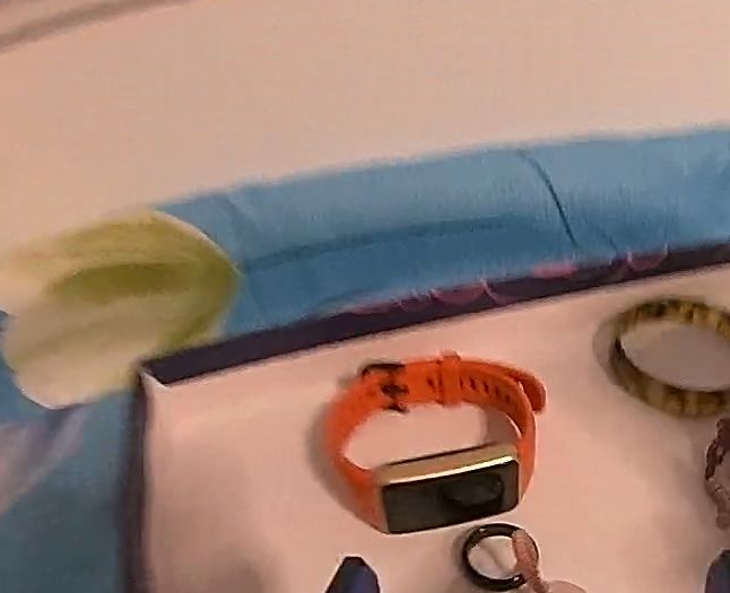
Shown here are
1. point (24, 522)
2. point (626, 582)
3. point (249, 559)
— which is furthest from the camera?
point (24, 522)

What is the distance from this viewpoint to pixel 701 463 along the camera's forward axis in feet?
0.663

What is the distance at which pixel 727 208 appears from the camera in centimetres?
32.4

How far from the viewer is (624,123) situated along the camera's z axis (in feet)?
1.055

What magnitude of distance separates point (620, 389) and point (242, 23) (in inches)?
8.26

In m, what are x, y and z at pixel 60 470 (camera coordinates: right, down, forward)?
(-0.117, 0.059, 0.237)

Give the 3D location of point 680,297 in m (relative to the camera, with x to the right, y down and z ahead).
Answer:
(0.126, -0.001, 0.260)

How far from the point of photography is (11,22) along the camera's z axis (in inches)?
9.85

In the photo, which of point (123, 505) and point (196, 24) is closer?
point (123, 505)

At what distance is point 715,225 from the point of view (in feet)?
1.064

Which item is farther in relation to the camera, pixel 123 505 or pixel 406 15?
pixel 406 15

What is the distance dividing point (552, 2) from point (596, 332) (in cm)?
15.0

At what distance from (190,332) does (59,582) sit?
0.448 ft

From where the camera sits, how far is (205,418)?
243 mm

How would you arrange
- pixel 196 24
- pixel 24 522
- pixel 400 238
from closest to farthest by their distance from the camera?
pixel 24 522
pixel 196 24
pixel 400 238

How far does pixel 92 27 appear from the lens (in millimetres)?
260

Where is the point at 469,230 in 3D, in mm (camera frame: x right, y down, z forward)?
(46, -30, 309)

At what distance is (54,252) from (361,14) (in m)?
0.166

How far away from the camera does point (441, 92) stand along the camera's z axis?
0.991 feet

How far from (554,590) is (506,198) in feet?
0.605

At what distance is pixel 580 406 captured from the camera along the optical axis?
0.755 feet

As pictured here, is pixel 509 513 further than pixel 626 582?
Yes

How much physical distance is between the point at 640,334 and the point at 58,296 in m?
0.250
